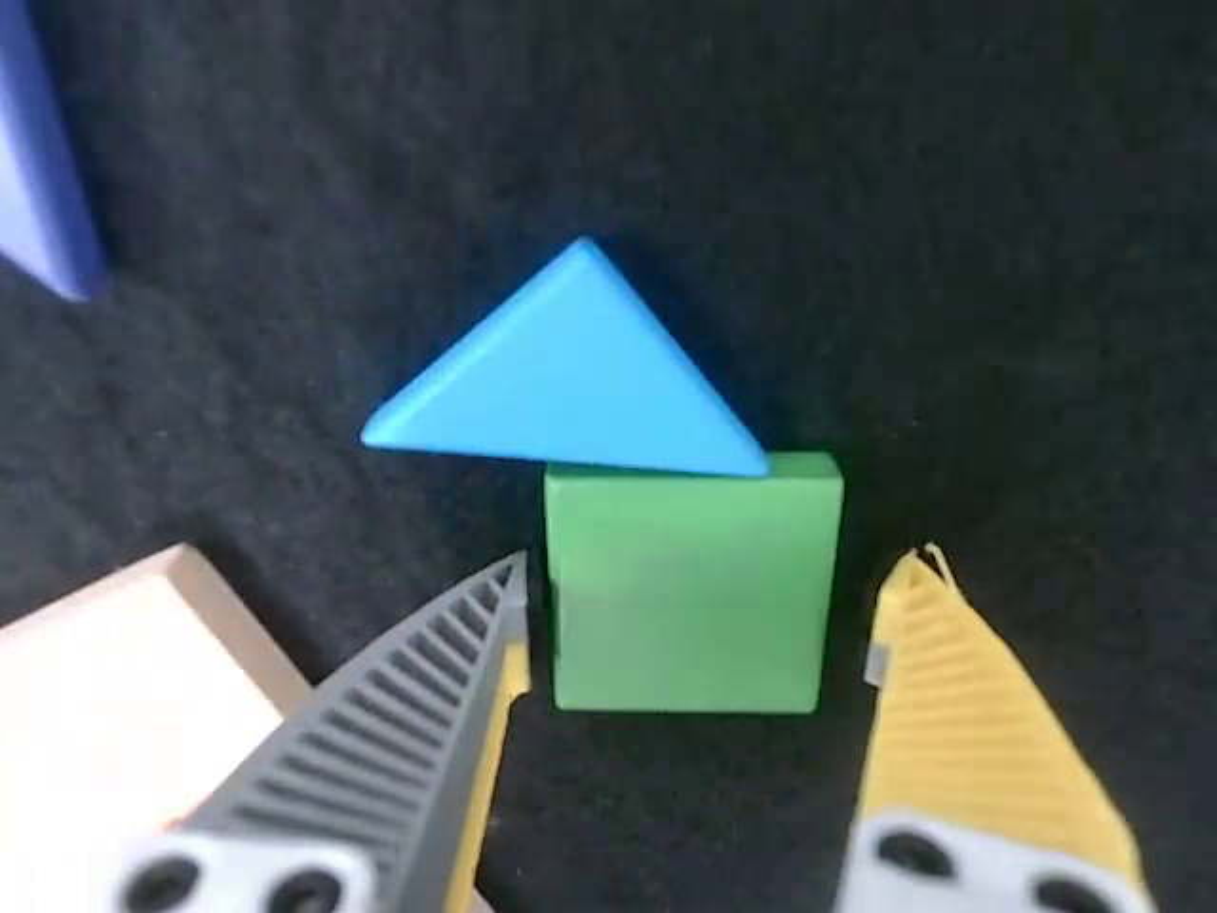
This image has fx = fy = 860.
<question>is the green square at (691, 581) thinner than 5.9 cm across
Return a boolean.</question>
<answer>True</answer>
